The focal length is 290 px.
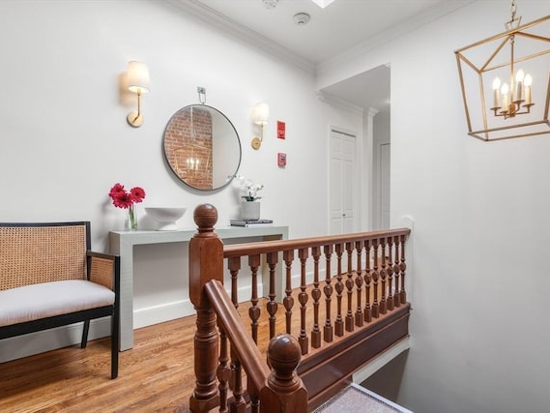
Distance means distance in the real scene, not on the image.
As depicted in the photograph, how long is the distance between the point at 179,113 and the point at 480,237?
278 centimetres

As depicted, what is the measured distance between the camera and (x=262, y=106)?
3.06m

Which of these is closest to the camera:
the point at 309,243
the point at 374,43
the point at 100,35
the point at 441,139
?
the point at 309,243

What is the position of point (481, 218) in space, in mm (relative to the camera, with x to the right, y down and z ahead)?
(1723, 96, 2445)

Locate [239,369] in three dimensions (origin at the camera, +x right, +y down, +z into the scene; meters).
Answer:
(-0.14, 0.64, 1.14)

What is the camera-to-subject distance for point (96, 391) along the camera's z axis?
1.50m

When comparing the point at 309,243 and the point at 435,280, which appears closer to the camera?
the point at 309,243

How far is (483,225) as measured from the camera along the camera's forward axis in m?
2.44

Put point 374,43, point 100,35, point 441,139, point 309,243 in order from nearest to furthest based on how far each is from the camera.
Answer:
1. point 309,243
2. point 100,35
3. point 441,139
4. point 374,43

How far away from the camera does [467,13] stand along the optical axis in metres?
2.54

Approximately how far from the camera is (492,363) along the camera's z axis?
7.85 feet

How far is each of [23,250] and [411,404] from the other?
3477 mm

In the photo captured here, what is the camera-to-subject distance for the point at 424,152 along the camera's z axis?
2.78 metres

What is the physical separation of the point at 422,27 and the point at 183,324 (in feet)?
11.4

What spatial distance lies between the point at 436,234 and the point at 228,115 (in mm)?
2292

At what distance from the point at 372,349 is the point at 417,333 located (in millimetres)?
735

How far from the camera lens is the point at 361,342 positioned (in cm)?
220

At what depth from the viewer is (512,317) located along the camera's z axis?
230 cm

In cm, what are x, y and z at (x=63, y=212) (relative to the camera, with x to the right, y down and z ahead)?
(-147, 4, 199)

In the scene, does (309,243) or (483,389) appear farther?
(483,389)

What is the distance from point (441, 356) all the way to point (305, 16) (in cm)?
341

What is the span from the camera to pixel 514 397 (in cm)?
230
